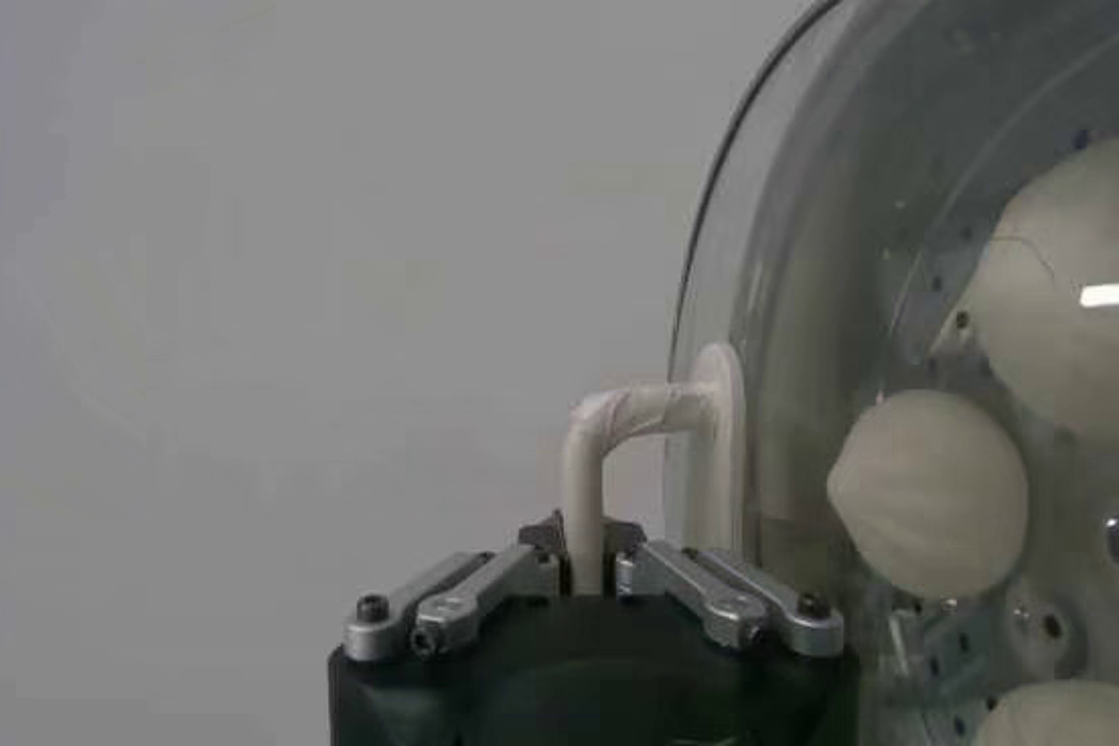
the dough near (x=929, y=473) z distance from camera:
220 mm
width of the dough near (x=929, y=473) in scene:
58 mm
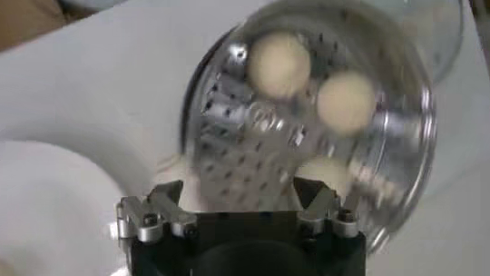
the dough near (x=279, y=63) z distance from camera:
323 mm
